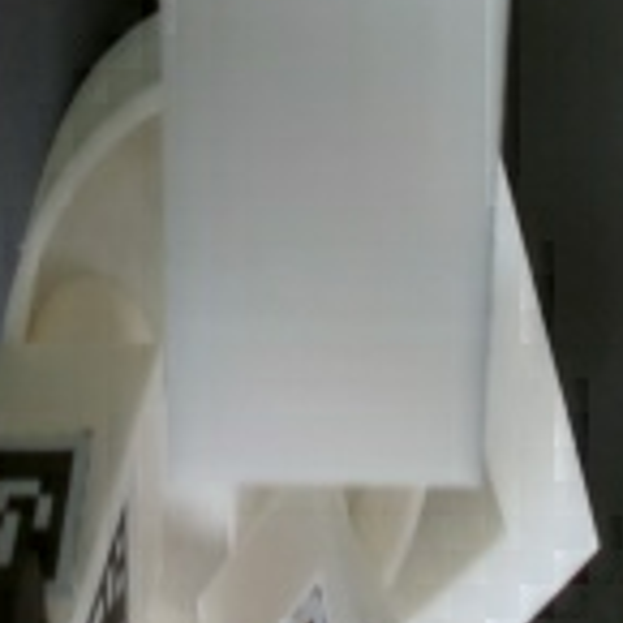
Operator: What's the depth of the plain white rectangular block located at (332, 182) in this frame?
[1] 69 mm [2] 176 mm [3] 111 mm [4] 280 mm
Robot: [1]
Operator: What's the depth of point (491, 466) in this frame?
[1] 172 mm [2] 714 mm [3] 351 mm
Robot: [1]
Operator: What's the depth of point (143, 234) in this frame?
[1] 601 mm [2] 309 mm [3] 159 mm
Robot: [3]
Operator: What's the depth of point (397, 45) in this frame?
[1] 104 mm [2] 67 mm
Robot: [2]
